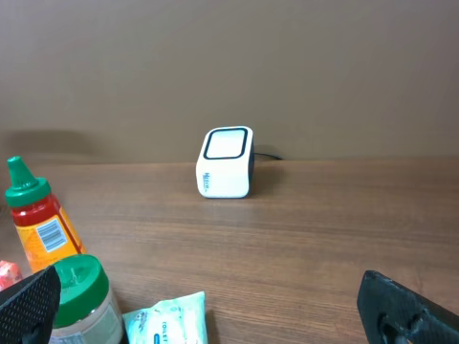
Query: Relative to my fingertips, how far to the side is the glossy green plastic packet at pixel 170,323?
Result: Estimate: 0.035 m to the left.
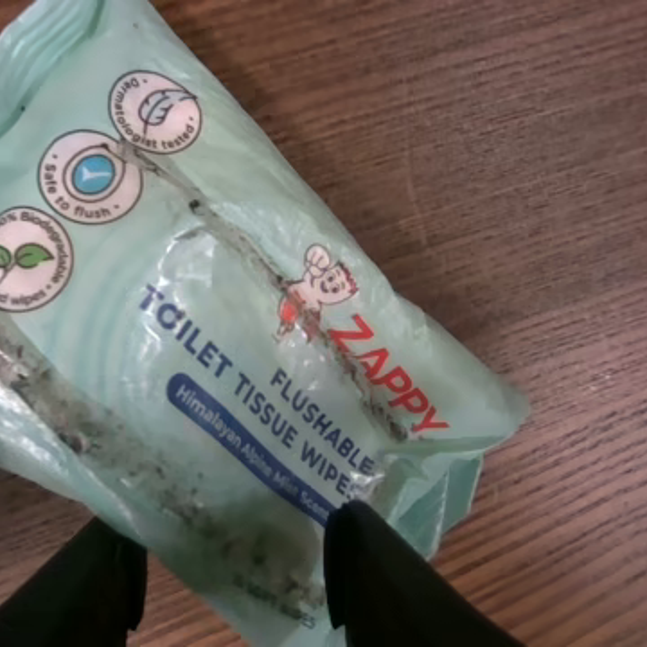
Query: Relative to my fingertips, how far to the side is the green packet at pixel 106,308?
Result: Estimate: 0.018 m to the left.
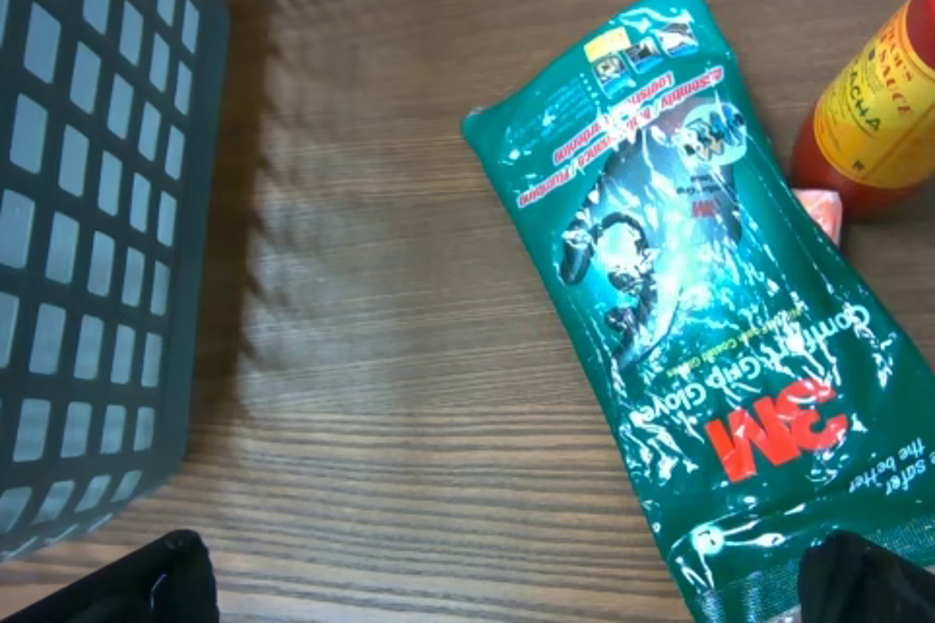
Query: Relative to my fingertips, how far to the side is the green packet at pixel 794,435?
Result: Estimate: 0.120 m to the right.
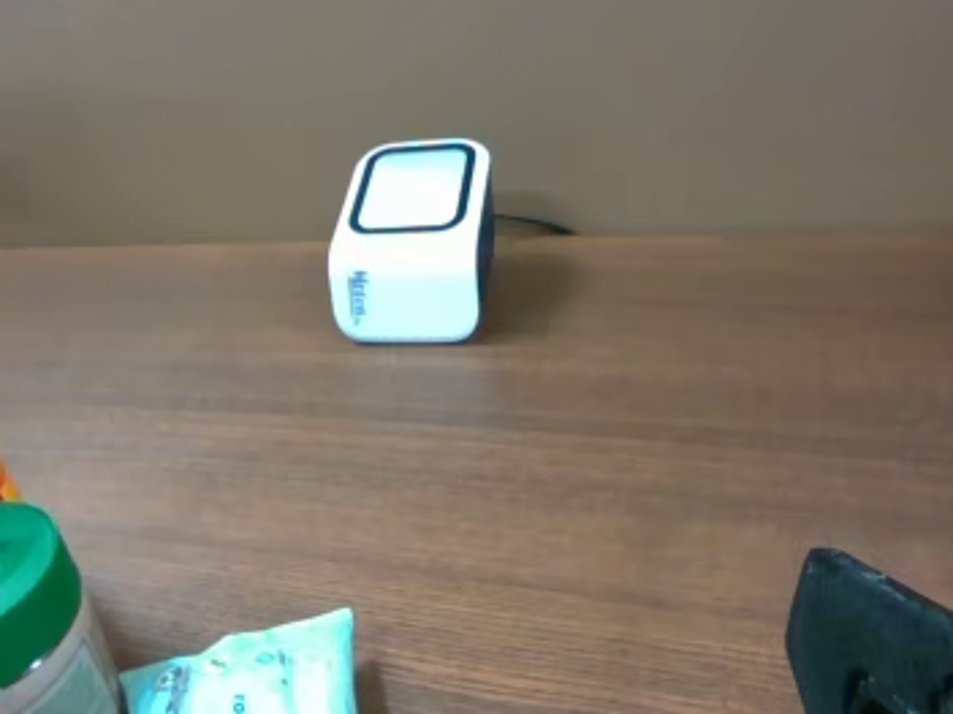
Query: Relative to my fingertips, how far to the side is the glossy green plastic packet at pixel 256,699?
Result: Estimate: 0.035 m to the left.
